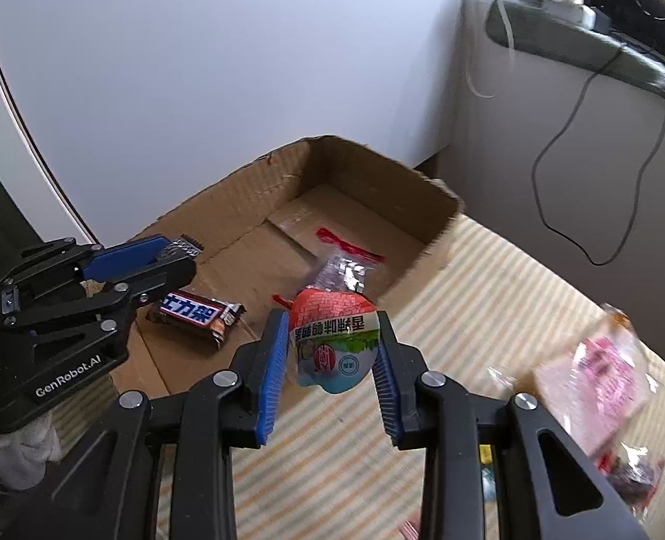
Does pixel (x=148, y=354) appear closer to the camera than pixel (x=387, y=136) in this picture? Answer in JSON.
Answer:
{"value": true}
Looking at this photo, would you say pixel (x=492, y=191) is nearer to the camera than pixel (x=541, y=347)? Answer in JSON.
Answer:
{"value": false}
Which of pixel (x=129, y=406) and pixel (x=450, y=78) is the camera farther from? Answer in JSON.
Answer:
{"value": "pixel (x=450, y=78)"}
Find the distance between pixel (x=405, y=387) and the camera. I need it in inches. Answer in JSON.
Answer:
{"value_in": 3.1}
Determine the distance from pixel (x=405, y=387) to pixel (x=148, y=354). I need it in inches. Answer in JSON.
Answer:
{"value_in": 8.4}
